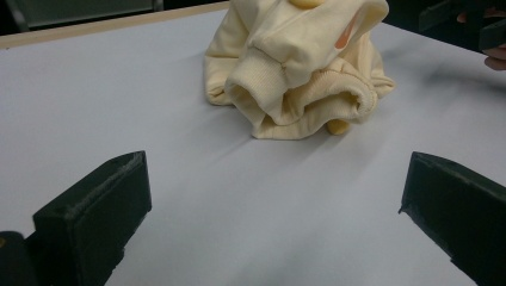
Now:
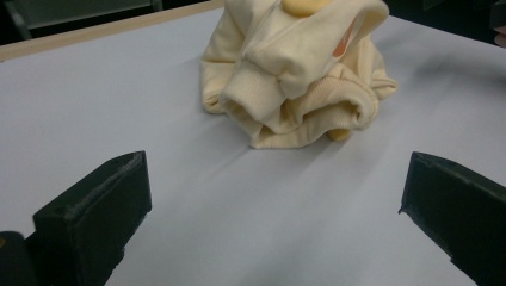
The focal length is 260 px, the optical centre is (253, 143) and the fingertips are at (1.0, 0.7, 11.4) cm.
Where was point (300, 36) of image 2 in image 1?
[305, 25]
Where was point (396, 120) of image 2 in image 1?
[394, 119]
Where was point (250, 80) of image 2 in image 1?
[256, 66]
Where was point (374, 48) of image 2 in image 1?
[373, 47]
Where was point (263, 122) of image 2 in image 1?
[266, 110]
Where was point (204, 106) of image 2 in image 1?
[207, 97]
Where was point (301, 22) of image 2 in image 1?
[306, 12]
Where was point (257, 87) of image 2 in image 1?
[262, 73]
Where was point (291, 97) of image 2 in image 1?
[294, 85]
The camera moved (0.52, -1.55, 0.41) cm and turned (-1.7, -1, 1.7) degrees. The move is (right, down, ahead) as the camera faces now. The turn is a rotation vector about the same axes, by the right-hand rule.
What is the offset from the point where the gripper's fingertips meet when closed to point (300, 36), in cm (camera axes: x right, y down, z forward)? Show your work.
Same point in image 1: (305, 25)
Lens distortion: small
Corrected for the turn = (305, 25) rotated by (1.7, 1, -1.7) degrees = (307, 14)
Shift in y = 14 - 36 = -22 px
Pixels from centre = 14 - 143 = -129 px
Depth = (focal length × move down - pixels from centre × move ahead) / shift = (260 × (-1.55) - (-129) × 0.41) / (-22) = (-403 - (-52.89)) / (-22) = -350.11 / (-22) = 15.9 cm
Right of the camera = (x - centre x) × depth / focal length = (300 - 253) × 15.9 / 260 = 2.9 cm
Down from the camera = (y - centre y) × depth / focal length = (36 - 143) × 15.9 / 260 = -6.5 cm
From the fingertips = (right, down, depth) - fingertips = (2.9, -6.5, 15.9) - (1.0, 0.7, 11.4) = (1.9, -7.2, 4.5) cm
Between the fingers? no
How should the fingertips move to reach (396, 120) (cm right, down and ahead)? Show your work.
Same point in image 1: (394, 119)
Lens distortion: small, but the shift is too small to rely on once the turn is undone
Depth by eye ≈ 27.5 cm
Right of the camera ≈ 15.3 cm
Down from the camera ≈ -2.4 cm
From the fingertips = (right, down, depth) - fingertips = (15.3, -2.4, 27.5) - (1.0, 0.7, 11.4) = (14.3, -3.1, 16.1) cm
Between the fingers? no
